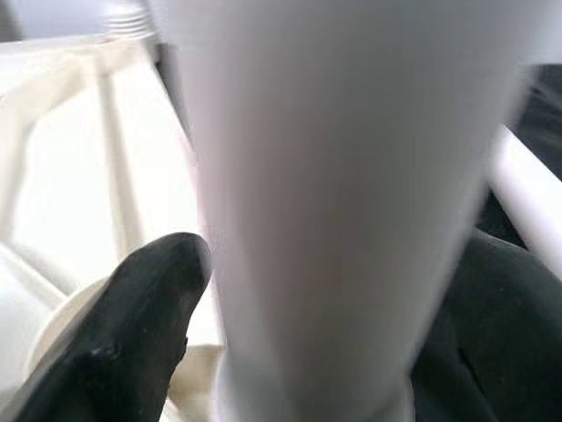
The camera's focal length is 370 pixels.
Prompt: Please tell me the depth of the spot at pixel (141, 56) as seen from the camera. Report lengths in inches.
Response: 19.7 inches.

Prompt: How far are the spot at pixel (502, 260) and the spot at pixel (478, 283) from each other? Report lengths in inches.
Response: About 0.3 inches, straight-line.

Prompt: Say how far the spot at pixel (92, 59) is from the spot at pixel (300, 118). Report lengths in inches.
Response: Roughly 21.5 inches.

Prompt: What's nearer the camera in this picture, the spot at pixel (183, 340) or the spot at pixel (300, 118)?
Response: It looks like the spot at pixel (300, 118) is nearer.

